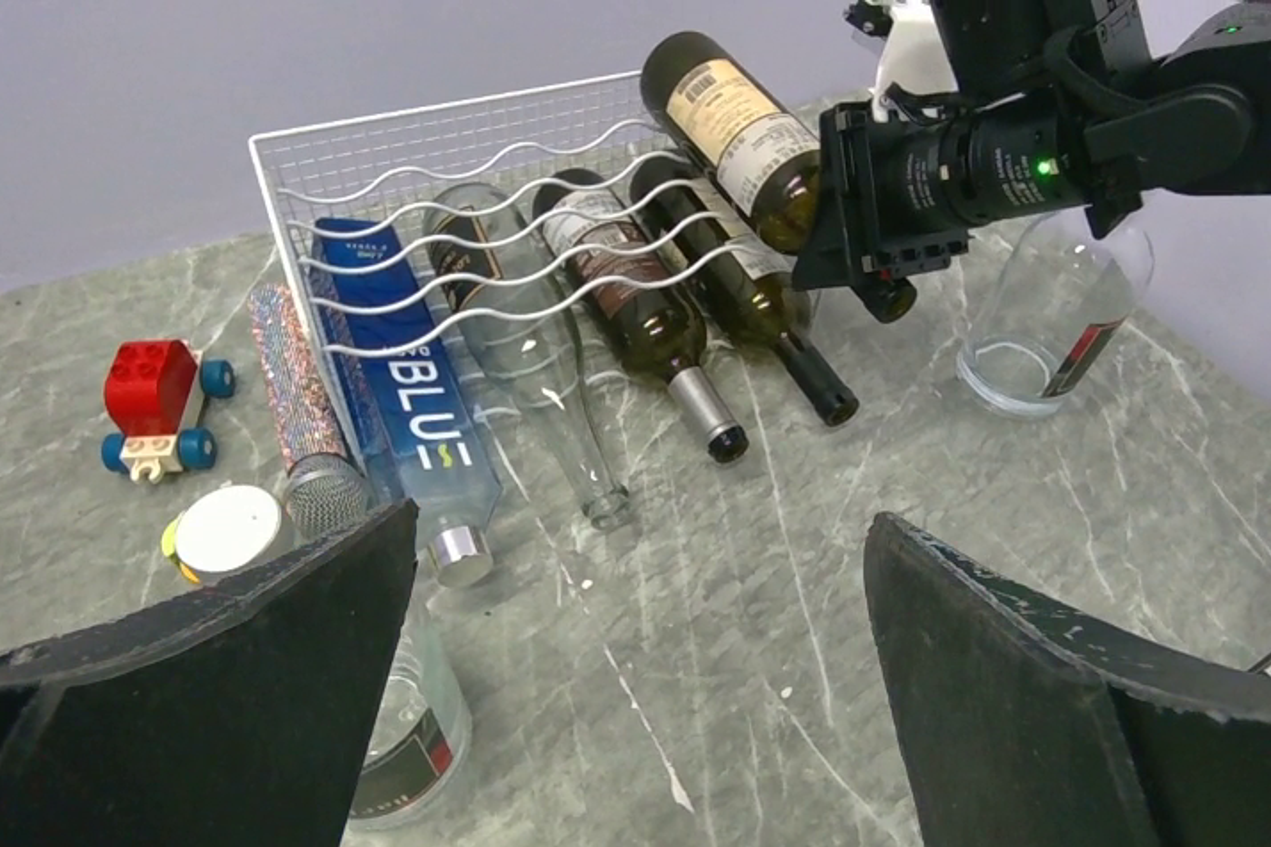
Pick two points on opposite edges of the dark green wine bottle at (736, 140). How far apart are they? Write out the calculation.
Actual size ~ 6.9 cm
Endpoints: (703, 170), (779, 103)
Size in pixels = sqrt((779 - 703)**2 + (170 - 103)**2) = 101 px
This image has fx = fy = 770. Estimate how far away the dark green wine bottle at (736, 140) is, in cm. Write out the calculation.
Distance from the camera = focal length * actual size / size in pixels = 770 * 6.9 / 101 = 52.6 cm
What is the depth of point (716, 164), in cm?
53.8
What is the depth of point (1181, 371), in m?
0.673
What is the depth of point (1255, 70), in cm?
28.3
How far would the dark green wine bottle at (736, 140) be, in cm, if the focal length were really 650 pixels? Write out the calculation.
Distance from the camera = focal length * actual size / size in pixels = 650 * 6.9 / 101 = 44.4 cm
